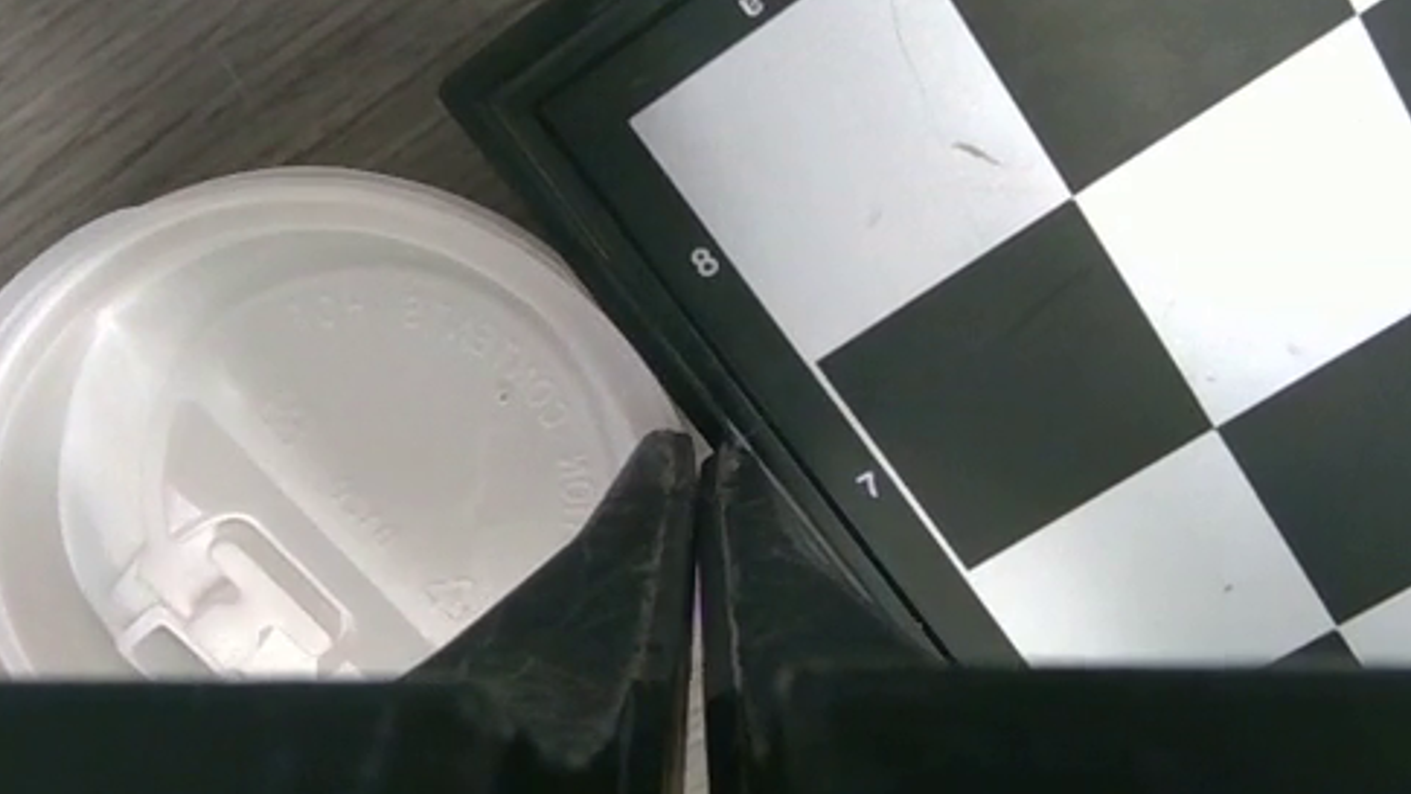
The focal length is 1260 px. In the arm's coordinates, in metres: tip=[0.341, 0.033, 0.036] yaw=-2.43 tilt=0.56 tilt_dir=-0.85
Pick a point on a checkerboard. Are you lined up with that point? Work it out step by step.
Checkerboard: at (1322, 193)
Spot straight below the gripper: (696, 459)
Gap right in the picture ≈ 0.072 m
Gap up in the picture ≈ 0.033 m
Picture right, in the arm's axes = (cos(yaw), sin(yaw)) = (cos(-2.43), sin(-2.43)) = (-0.757, -0.653)
Picture up, in the arm's axes = (-sin(yaw), cos(yaw)) = (0.653, -0.757)
Move = gap right × picture right + gap up × picture up = 0.072 × (-0.757, -0.653) + 0.033 × (0.653, -0.757) = (-0.033, -0.072) m
Target = tip + move = (0.341, 0.033) + (-0.033, -0.072) = (0.308, -0.039) m
Distance to move = √((-0.033)² + (-0.072)²) = 0.079 m
Lined up (within 0.02 m)? 0.079 ≥ 0.02, so no
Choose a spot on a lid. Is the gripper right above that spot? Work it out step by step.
Lid: at (295, 408)
Spot straight below the gripper: (696, 459)
Gap right in the picture ≈ -0.051 m
Gap up in the picture ≈ 0.004 m
Picture right, in the arm's axes = (cos(yaw), sin(yaw)) = (cos(-2.43), sin(-2.43)) = (-0.757, -0.653)
Picture up, in the arm's axes = (-sin(yaw), cos(yaw)) = (0.653, -0.757)
Move = gap right × picture right + gap up × picture up = -0.051 × (-0.757, -0.653) + 0.004 × (0.653, -0.757) = (0.041, 0.030) m
Target = tip + move = (0.341, 0.033) + (0.041, 0.030) = (0.382, 0.063) m
Distance to move = √(0.041² + 0.030²) = 0.051 m
Lined up (within 0.02 m)? 0.051 ≥ 0.02, so no
